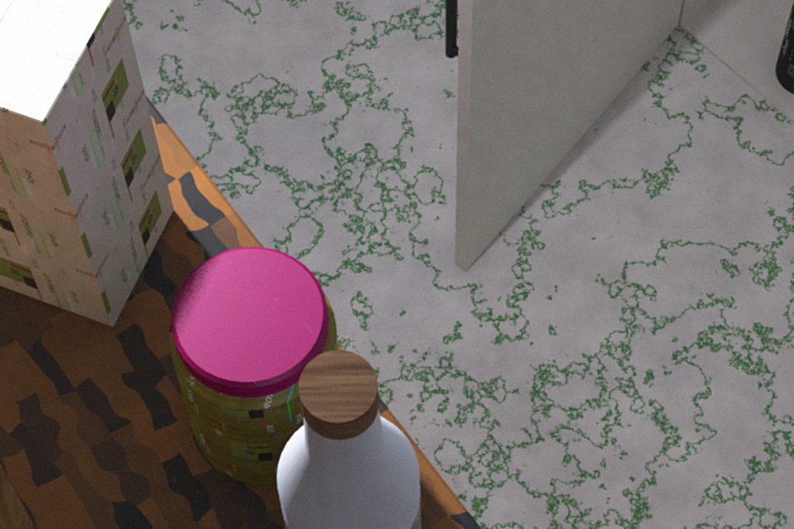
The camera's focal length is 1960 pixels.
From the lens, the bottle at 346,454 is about 76.2cm away.
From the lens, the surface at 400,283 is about 208.2cm away.
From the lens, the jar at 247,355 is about 87.1cm away.
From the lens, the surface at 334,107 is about 218.4cm away.
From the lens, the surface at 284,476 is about 81.3cm away.
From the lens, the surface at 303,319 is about 87.8cm away.
